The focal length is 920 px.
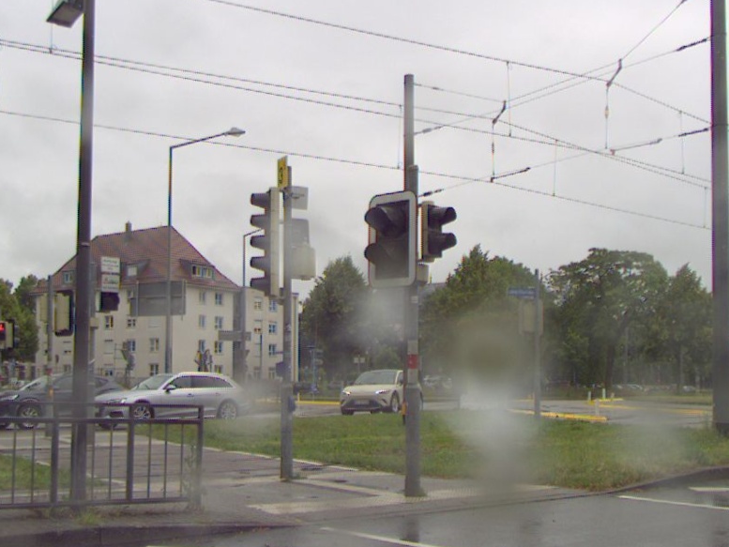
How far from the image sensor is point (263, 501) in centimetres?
879

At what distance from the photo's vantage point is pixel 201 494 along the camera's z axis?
351 inches

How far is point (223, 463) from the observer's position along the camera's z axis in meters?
12.8

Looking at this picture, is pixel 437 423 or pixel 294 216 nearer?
pixel 294 216

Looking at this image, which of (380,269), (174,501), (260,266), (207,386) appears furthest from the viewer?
(207,386)

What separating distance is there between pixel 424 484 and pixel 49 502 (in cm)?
447

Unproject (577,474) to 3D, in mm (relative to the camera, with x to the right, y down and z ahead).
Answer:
(2467, 2276, 11038)

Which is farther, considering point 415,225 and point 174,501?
point 415,225

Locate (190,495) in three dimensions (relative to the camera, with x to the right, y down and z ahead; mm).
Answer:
(-1615, 1985, 8344)

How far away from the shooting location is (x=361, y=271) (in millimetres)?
10151

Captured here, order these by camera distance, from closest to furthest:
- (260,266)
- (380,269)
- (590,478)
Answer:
(380,269)
(590,478)
(260,266)

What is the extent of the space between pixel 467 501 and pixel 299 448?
617 cm

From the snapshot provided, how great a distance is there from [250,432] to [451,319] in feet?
196

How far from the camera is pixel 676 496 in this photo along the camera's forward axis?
33.1ft

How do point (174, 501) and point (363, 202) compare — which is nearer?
point (174, 501)

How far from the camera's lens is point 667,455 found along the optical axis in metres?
12.0

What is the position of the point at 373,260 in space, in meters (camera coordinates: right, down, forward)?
(0.08, -0.13, 10.25)

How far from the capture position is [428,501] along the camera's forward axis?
917 cm

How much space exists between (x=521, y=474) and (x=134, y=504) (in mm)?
5185

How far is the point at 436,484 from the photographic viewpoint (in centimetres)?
1037

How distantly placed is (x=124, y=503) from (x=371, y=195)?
4.24 m

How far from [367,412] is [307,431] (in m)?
5.45

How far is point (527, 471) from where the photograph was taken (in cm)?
1145
